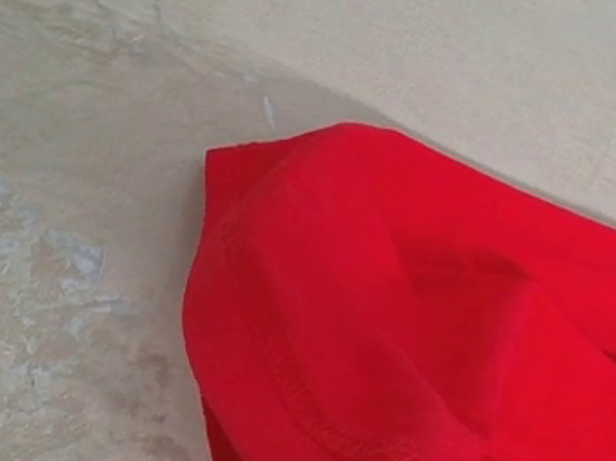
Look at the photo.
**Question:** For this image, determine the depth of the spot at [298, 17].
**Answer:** 0.335 meters

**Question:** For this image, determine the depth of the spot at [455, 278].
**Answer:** 0.309 meters

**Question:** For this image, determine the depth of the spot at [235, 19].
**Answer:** 0.324 meters

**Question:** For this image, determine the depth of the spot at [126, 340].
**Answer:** 0.266 meters

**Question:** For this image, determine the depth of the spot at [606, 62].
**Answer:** 0.396 meters

